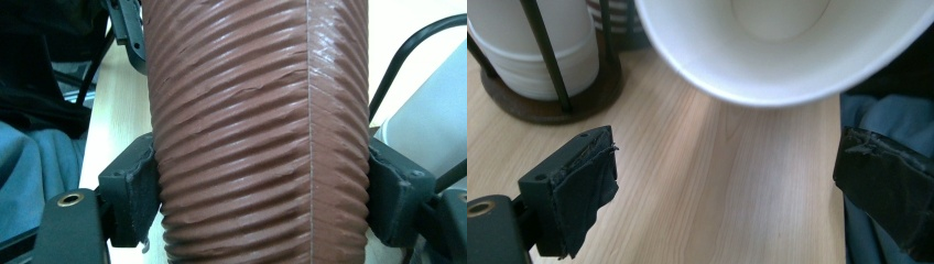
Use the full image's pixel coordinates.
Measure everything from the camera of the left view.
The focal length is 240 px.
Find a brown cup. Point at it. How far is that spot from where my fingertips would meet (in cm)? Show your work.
Where the fingertips would meet: at (251, 145), depth ≈ 11.2 cm
Brown cup: at (259, 132), depth ≈ 5.7 cm
Forward = object depth - fingertip depth = 5.7 - 11.2 = -5.5 cm
Right of the fingertips ≈ -0.3 cm
Down from the fingertips ≈ -0.6 cm
Total distance = √(forward² + right² + down²) = √((-5.5)² + (-0.3)² + (-0.6)²) = 5.5 cm
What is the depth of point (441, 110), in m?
0.132
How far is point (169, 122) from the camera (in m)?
0.067
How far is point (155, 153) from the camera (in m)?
0.076
